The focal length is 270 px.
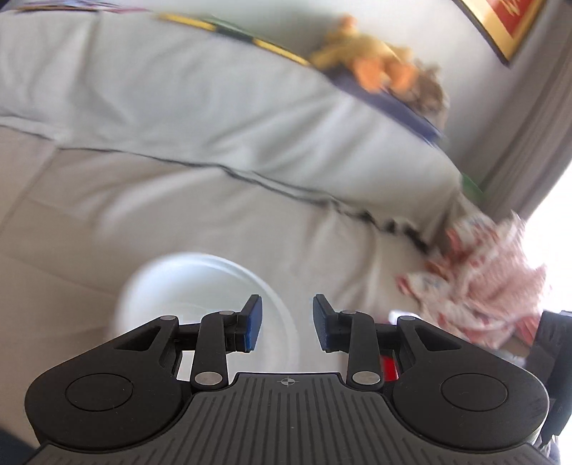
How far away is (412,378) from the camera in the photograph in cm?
5.6

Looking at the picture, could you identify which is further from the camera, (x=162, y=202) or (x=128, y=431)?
(x=162, y=202)

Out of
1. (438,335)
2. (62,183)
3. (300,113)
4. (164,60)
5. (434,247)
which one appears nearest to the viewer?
(438,335)

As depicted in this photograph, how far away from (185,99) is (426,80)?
53.4cm

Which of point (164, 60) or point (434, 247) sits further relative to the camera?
point (434, 247)

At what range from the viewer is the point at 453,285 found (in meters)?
0.578

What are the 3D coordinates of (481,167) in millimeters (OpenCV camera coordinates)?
(835, -289, 894)

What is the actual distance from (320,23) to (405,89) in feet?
1.104

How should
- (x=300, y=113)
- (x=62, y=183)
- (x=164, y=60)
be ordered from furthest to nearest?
(x=300, y=113)
(x=164, y=60)
(x=62, y=183)

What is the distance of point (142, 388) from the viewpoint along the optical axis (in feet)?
0.170

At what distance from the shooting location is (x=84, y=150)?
16.28 inches

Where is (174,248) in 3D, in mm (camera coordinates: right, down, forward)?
(-162, 18, 364)

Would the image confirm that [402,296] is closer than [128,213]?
No

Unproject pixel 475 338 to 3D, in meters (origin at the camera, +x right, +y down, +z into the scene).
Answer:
(0.466, 0.253, 0.502)

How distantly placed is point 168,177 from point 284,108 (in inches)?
10.79

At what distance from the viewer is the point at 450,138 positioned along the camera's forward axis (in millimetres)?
917

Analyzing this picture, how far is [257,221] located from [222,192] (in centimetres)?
9.1

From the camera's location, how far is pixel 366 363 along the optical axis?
2.59 inches

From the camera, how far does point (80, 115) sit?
410 mm

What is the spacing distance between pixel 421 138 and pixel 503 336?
0.575 meters

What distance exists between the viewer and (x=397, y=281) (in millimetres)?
578

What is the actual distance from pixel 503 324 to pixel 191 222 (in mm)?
721

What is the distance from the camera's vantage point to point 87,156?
1.312 feet
